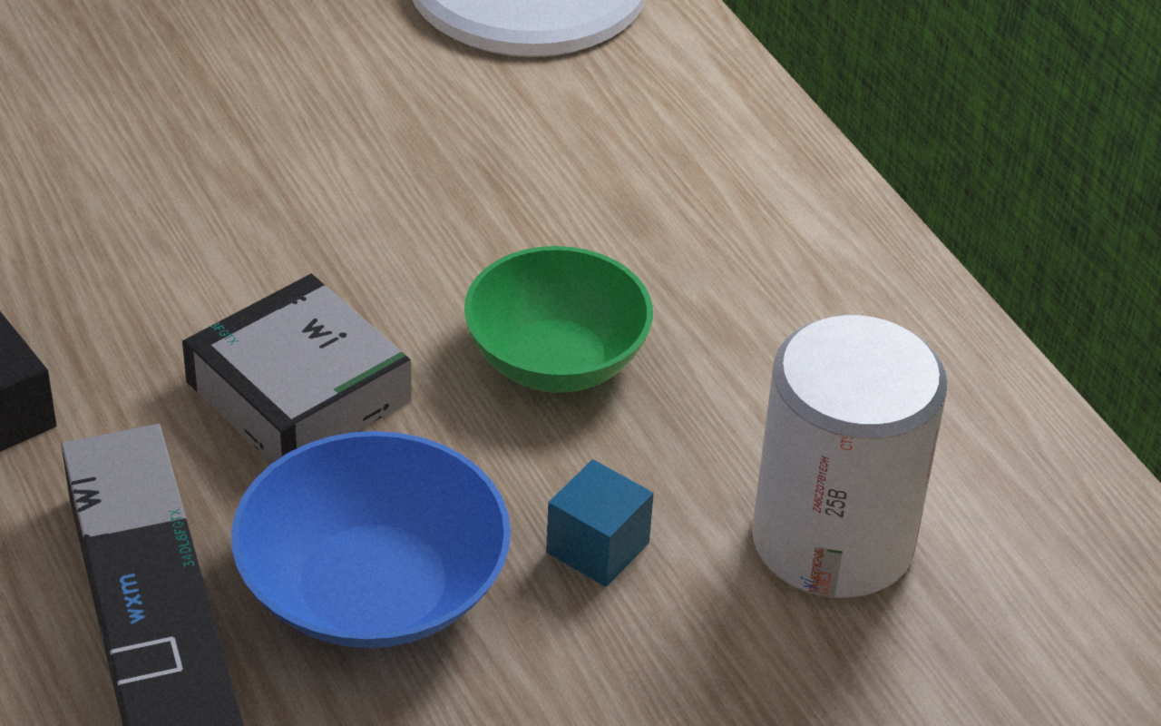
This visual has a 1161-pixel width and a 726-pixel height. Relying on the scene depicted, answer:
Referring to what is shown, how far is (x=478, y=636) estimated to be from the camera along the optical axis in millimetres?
1077

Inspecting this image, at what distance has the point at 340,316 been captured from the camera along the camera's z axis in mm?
1177

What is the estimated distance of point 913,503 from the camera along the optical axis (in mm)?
1070

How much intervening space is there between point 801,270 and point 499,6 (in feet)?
0.819

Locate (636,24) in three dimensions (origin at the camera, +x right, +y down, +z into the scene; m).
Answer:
(0.032, -0.192, 1.402)

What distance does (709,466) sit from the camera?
3.793 feet

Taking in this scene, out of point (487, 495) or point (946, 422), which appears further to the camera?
point (946, 422)

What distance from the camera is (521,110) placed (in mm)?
1342

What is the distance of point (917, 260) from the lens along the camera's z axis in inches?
49.83

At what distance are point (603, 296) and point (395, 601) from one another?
0.209m

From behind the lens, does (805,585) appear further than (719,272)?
No

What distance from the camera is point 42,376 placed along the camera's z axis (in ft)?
3.711

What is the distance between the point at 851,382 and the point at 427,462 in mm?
199

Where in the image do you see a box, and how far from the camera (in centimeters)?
(297, 368), 115.1 centimeters

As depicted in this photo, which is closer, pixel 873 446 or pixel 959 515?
pixel 873 446

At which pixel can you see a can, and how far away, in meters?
[847,455], 1.033 meters

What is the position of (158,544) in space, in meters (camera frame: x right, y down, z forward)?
(-0.180, 0.077, 1.058)

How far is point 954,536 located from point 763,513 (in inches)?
3.85

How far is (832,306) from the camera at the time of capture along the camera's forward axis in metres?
1.239
